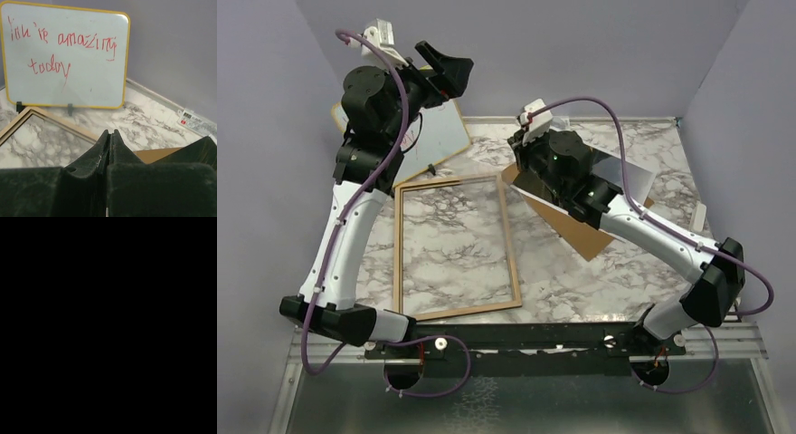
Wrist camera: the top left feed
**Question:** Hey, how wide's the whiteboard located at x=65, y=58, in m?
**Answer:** 0.350

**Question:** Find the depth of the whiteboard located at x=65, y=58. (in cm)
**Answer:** 51.8

